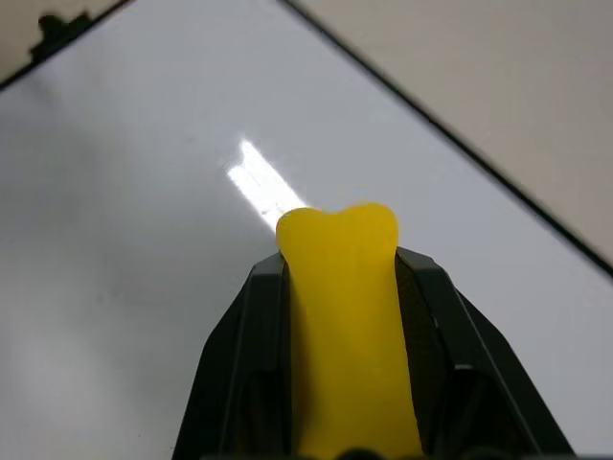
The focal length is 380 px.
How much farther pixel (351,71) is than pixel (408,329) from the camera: 7.6 cm.
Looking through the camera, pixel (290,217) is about 9.6 cm away.
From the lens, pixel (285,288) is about 8.3 cm away.
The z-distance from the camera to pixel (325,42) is 16.1 cm.
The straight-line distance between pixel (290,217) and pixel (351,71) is 8.9 cm.
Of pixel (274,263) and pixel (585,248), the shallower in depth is pixel (274,263).
